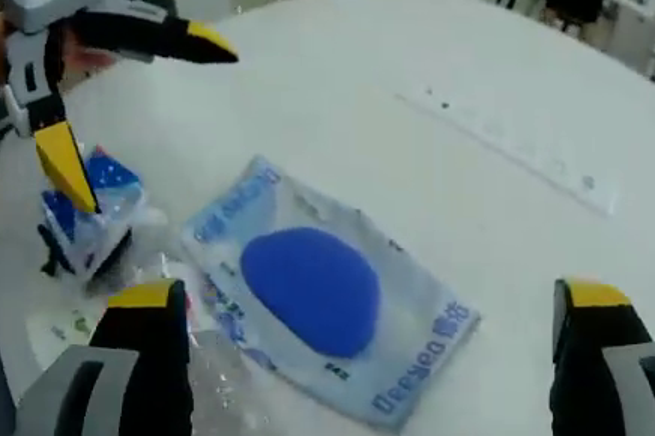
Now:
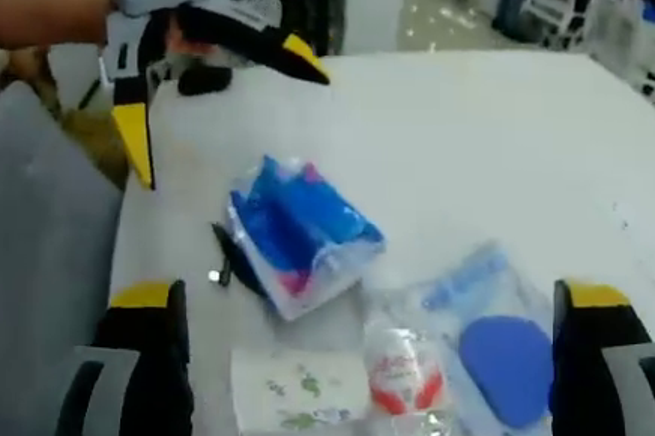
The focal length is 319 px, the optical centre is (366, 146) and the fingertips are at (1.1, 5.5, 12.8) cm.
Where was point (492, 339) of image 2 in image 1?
[276, 255]
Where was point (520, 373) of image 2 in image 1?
[324, 294]
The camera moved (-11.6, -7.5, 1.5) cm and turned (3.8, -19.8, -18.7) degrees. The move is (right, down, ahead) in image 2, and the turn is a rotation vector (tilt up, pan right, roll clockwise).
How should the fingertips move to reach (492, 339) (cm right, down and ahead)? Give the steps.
In image 1: (276, 255)
Lens distortion: too large to triangulate
Depth ≈ 20.9 cm
Right of the camera ≈ 10.1 cm
Down from the camera ≈ 15.6 cm
Offset = (right, down, depth) - fingertips = (10.1, 15.6, 20.9) - (1.1, 5.5, 12.8) = (9.0, 10.1, 8.1) cm
Between the fingers? no
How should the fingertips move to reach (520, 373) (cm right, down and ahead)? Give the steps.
In image 1: (324, 294)
Lens distortion: too large to triangulate
Depth ≈ 18.2 cm
Right of the camera ≈ 12.1 cm
Down from the camera ≈ 17.9 cm
Offset = (right, down, depth) - fingertips = (12.1, 17.9, 18.2) - (1.1, 5.5, 12.8) = (11.0, 12.4, 5.4) cm
Between the fingers? no
